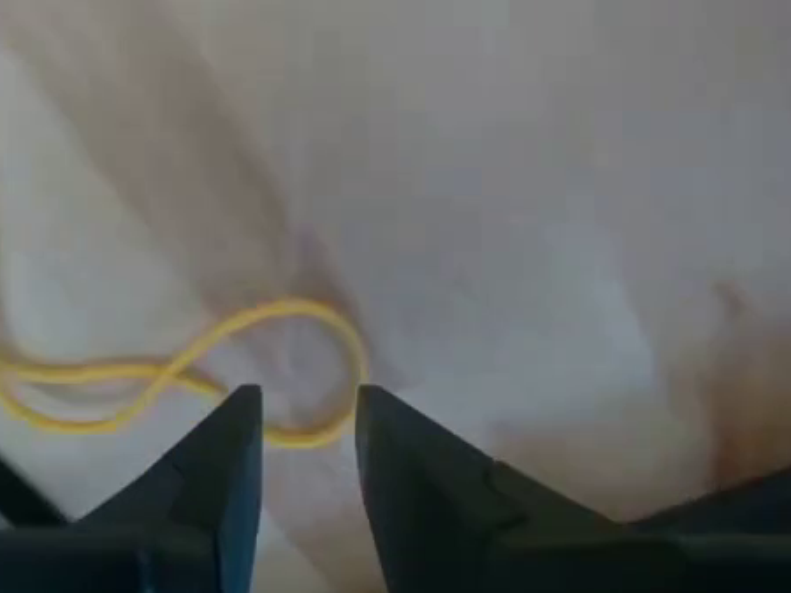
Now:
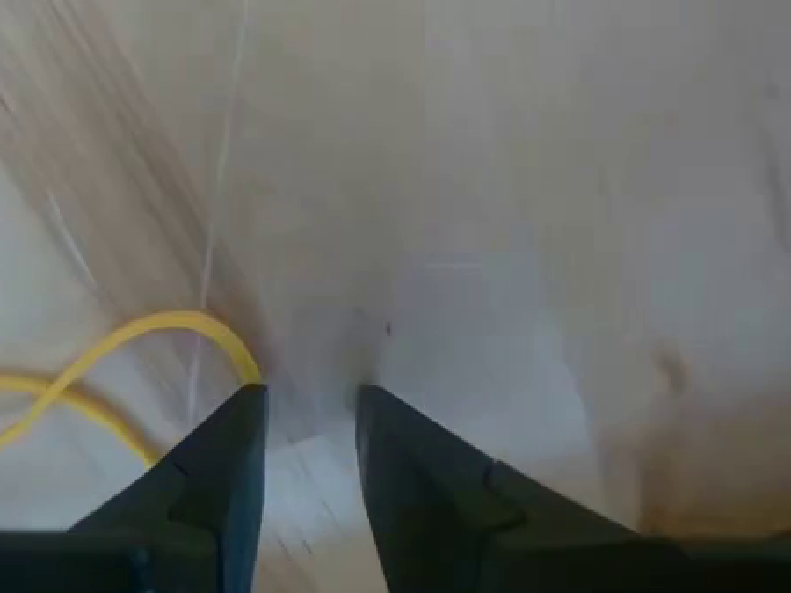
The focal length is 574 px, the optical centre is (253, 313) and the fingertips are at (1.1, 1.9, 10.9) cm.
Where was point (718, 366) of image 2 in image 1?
[772, 288]
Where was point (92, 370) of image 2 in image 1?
[203, 356]
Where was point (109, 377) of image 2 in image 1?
[217, 361]
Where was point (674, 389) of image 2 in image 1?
[731, 313]
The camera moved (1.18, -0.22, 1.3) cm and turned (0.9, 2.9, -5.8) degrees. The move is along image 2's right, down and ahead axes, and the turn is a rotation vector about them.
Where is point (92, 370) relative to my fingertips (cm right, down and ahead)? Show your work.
Same point in image 1: (203, 356)
Lens distortion: small
Without the rotation = (203, 356) rotated by (-0.9, -2.9, 5.8) degrees = (169, 359)
Disparity in x = 169 - 92 = 77 px
Pixels from centre = 169 - 253 = -84 px
Depth = (focal length · move right - pixels from centre · move ahead) / disparity = (574 · 1.18 - (-84) · 1.3) / 77 = (677.32 - (-109.2)) / 77 = 786.52 / 77 = 10.2 cm
Right of the camera = (x - centre x) · depth / focal length = (92 - 253) · 10.2 / 574 = -2.9 cm
Down from the camera = (y - centre y) · depth / focal length = (370 - 313) · 10.2 / 574 = 1.0 cm
From the fingertips = (right, down, depth) - fingertips = (-2.9, 1.0, 10.2) - (1.1, 1.9, 10.9) = (-4.0, -0.9, -0.7) cm
Would closing now pinch that exact spot? maybe
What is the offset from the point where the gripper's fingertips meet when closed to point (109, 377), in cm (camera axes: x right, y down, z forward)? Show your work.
Same point in image 1: (217, 361)
Lens distortion: small
Without the rotation = (217, 361) rotated by (-0.9, -2.9, 5.8) degrees = (183, 365)
Disparity in x = 183 - 109 = 74 px
Pixels from centre = 183 - 253 = -70 px
Depth = (focal length · move right - pixels from centre · move ahead) / disparity = (574 · 1.18 - (-70) · 1.3) / 74 = (677.32 - (-91)) / 74 = 768.32 / 74 = 10.4 cm
Right of the camera = (x - centre x) · depth / focal length = (109 - 253) · 10.4 / 574 = -2.6 cm
Down from the camera = (y - centre y) · depth / focal length = (377 - 313) · 10.4 / 574 = 1.2 cm
From the fingertips = (right, down, depth) - fingertips = (-2.6, 1.2, 10.4) - (1.1, 1.9, 10.9) = (-3.7, -0.7, -0.5) cm
Would closing now pinch that exact spot? maybe
